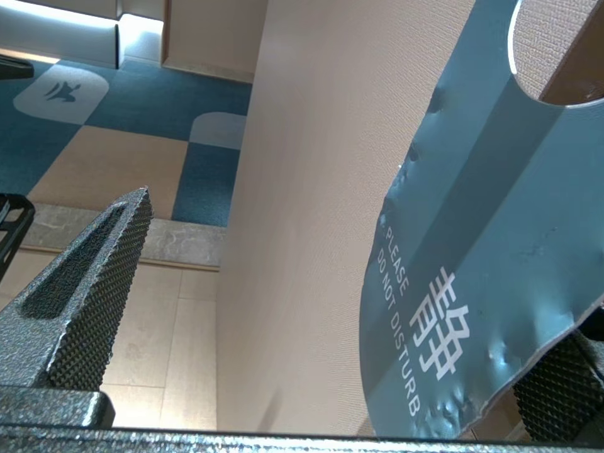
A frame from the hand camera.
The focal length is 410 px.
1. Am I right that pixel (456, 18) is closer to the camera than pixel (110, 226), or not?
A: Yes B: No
B
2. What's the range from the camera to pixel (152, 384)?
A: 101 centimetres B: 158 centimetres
A
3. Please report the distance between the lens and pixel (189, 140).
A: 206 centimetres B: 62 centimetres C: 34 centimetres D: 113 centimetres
A
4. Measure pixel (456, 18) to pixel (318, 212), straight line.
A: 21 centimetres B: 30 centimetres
A
